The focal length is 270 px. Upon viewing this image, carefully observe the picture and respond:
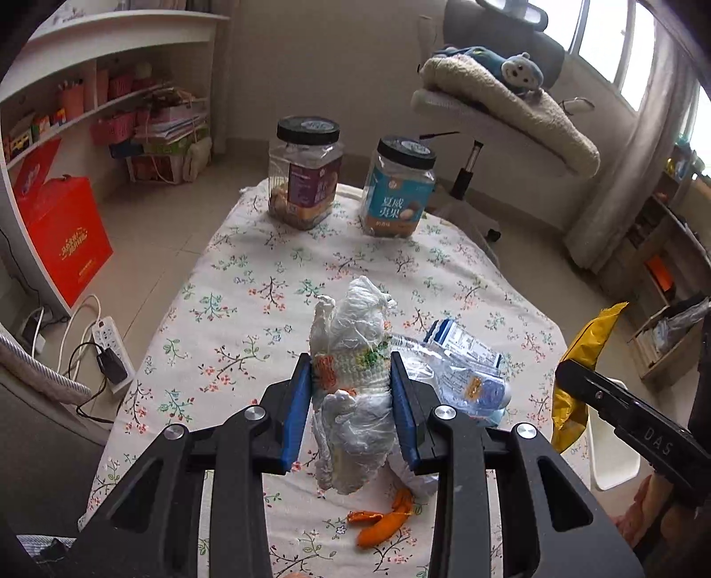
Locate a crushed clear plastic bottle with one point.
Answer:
(457, 373)

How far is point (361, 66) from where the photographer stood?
862 millimetres

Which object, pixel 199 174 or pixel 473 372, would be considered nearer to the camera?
pixel 473 372

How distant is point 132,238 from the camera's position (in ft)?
2.28

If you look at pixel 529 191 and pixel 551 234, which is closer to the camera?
pixel 529 191

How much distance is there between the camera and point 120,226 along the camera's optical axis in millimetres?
720

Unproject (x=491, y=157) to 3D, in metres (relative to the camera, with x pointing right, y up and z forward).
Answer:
(0.696, 0.677, 1.100)

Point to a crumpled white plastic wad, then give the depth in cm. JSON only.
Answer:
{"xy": [350, 355], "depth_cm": 10.0}

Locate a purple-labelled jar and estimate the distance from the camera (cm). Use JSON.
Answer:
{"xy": [307, 177], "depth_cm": 36.0}

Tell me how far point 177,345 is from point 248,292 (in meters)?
0.11

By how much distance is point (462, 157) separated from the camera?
1132 mm

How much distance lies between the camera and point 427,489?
7.21 inches

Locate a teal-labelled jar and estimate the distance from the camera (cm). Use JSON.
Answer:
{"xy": [400, 187], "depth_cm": 38.4}

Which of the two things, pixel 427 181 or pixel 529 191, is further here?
pixel 529 191

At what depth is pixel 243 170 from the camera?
1079 mm

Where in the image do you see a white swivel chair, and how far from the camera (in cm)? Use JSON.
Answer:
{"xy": [502, 129], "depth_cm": 50.4}

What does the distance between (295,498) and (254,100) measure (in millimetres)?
1386

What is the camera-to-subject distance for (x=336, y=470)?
0.09 m

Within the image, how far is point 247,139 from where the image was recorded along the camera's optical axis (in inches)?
43.93

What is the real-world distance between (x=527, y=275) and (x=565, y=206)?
713 mm

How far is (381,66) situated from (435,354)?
3.866 feet

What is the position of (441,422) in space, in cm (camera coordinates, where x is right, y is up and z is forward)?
(2.7, -3.8, 7.2)

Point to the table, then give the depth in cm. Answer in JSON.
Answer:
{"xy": [249, 284], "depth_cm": 33.7}
